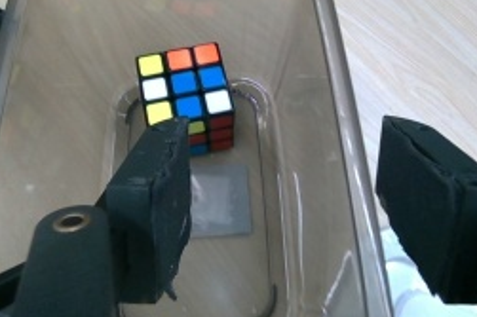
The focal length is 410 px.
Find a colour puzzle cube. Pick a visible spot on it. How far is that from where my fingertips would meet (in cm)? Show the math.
Where the fingertips would meet: pixel (280, 143), depth ~ 11.2 cm
Colour puzzle cube: pixel (183, 76), depth ~ 26.8 cm
Ahead = object depth - fingertip depth = 26.8 - 11.2 = 15.6 cm
Right of the fingertips ~ -5.1 cm
Down from the fingertips ~ -3.4 cm
Distance = sqrt(ahead**2 + right**2 + down**2) = sqrt(15.6**2 + (-5.1)**2 + (-3.4)**2) = 16.8 cm
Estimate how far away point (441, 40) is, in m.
0.36
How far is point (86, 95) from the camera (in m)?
0.32
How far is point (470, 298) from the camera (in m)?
0.07
